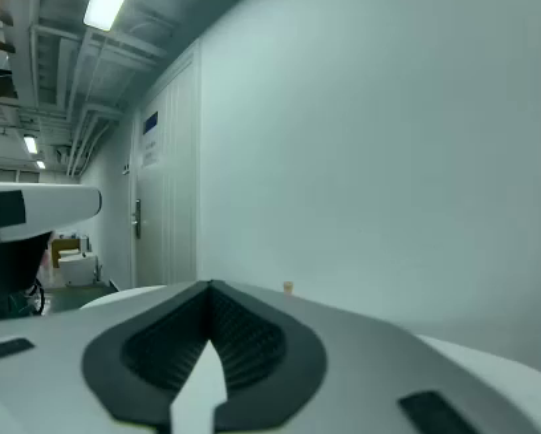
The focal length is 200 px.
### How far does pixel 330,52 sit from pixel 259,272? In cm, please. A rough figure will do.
63 cm

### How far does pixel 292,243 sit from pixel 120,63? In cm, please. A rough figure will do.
140 cm

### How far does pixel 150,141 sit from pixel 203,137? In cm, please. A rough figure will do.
46 cm

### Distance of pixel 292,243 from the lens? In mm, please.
549 mm

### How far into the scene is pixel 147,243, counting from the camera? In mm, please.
948 mm

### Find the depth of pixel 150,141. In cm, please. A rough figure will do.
90 cm

